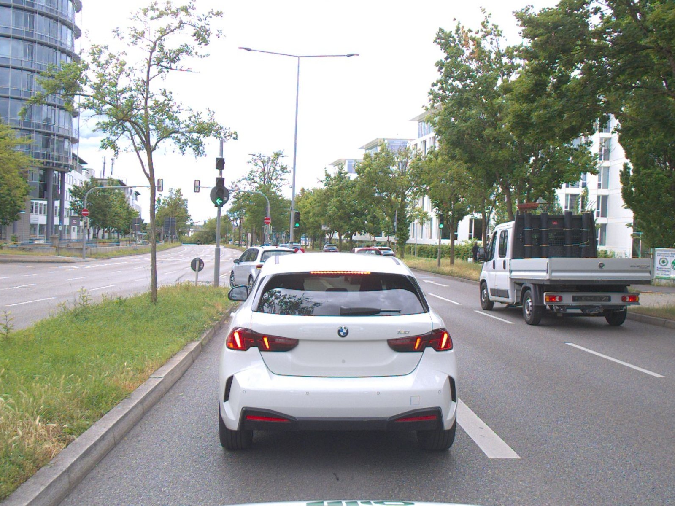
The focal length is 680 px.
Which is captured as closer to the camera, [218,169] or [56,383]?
[56,383]

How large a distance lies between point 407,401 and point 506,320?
10.9 m

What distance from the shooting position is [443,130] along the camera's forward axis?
30364 millimetres

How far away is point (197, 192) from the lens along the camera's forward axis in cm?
5591

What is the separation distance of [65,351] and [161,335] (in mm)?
1893

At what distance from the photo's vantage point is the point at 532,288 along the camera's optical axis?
1513 centimetres

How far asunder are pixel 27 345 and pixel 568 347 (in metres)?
8.04

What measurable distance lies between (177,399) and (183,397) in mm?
223

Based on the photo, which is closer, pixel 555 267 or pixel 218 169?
pixel 555 267

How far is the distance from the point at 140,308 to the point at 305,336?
913 centimetres

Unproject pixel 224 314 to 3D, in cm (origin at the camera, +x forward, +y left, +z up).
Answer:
(1438, 240, -124)

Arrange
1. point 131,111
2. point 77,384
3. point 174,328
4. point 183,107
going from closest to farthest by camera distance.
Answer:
1. point 77,384
2. point 174,328
3. point 131,111
4. point 183,107

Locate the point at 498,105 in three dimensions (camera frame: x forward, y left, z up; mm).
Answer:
(27702, -6498, 5705)

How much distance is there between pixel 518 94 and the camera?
18.2 m

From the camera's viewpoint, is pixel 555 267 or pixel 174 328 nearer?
pixel 174 328

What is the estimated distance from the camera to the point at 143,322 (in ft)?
37.7

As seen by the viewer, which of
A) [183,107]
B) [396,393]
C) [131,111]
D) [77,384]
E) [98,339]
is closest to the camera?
[396,393]

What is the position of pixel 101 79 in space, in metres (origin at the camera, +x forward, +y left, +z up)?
(12.09, 4.22, 2.95)

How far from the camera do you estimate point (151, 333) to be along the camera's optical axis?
9886 mm

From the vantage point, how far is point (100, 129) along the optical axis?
1449 cm

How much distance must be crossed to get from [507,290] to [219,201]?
9006 millimetres

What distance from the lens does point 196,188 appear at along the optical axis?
5578 centimetres

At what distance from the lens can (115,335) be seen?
9784mm
